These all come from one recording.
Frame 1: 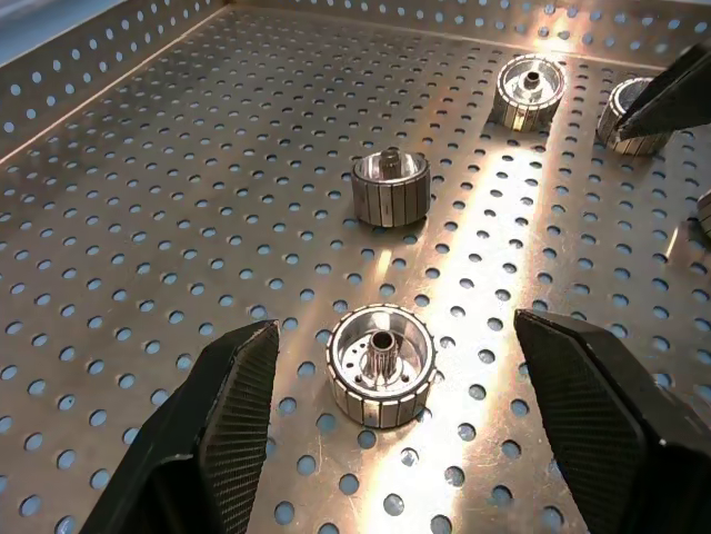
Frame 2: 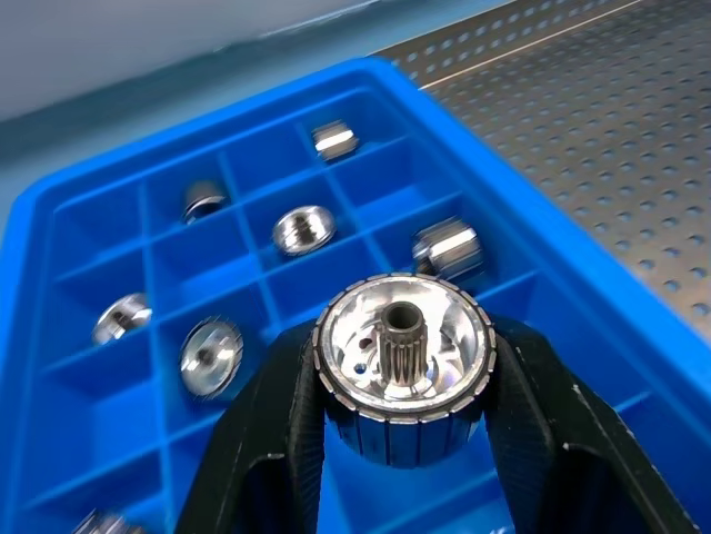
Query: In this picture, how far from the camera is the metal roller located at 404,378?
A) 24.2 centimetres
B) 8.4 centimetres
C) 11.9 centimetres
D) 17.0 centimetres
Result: B
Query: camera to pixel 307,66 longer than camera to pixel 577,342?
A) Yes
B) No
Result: A
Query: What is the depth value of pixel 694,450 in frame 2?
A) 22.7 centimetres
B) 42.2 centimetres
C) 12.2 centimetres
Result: C
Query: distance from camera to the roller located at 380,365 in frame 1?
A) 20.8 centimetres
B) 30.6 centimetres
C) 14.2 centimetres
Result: C
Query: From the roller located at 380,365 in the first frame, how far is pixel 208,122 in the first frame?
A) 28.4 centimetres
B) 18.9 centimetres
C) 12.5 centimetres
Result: B
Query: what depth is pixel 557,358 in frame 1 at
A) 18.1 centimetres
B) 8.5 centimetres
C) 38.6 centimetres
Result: B
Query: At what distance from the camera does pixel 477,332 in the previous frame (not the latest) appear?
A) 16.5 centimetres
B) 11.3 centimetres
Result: A
